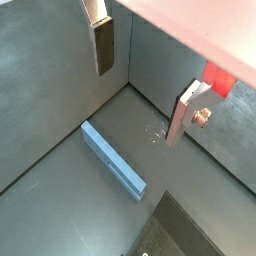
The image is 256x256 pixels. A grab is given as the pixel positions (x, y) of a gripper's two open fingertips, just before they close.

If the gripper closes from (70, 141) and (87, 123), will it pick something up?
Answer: No

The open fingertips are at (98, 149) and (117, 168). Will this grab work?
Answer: No

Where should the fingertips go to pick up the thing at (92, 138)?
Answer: [[104, 175], [119, 153]]

